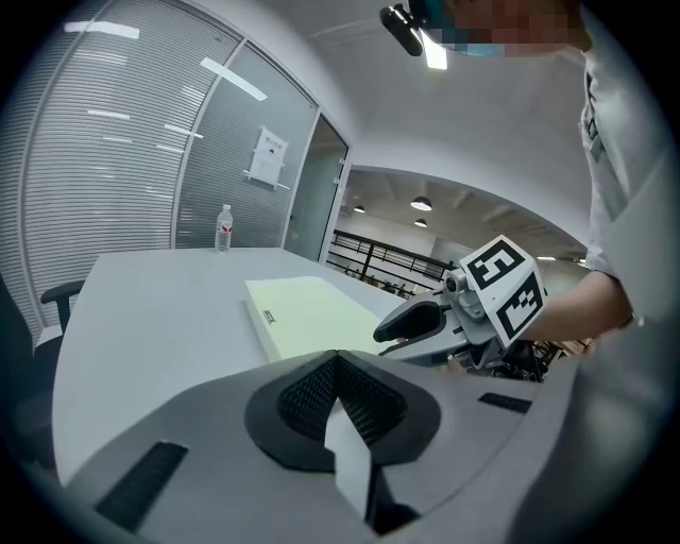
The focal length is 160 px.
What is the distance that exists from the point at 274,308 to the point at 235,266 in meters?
0.409

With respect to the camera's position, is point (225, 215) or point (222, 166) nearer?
point (225, 215)

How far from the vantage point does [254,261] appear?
2.230 feet

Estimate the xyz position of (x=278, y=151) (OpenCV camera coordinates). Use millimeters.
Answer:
(-537, -1135, 1231)

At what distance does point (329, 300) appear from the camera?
1.279 feet

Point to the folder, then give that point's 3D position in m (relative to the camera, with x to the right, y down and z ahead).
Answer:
(307, 315), at (-0.057, 0.080, 0.303)

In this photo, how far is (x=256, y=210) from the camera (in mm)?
1323

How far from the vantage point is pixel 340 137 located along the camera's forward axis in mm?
1871

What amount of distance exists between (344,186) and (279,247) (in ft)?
4.828

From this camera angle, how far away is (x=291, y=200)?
63.64 inches

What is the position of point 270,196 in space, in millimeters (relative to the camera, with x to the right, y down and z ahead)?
(-632, -740, 1381)

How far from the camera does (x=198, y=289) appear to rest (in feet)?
1.133

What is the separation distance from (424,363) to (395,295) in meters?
0.626

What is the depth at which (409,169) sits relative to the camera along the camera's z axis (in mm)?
1904

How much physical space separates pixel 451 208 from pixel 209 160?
4859 mm

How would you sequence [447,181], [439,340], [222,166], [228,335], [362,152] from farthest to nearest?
[362,152] > [447,181] > [222,166] > [228,335] > [439,340]

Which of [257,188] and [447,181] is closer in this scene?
[257,188]

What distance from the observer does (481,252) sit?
0.479ft
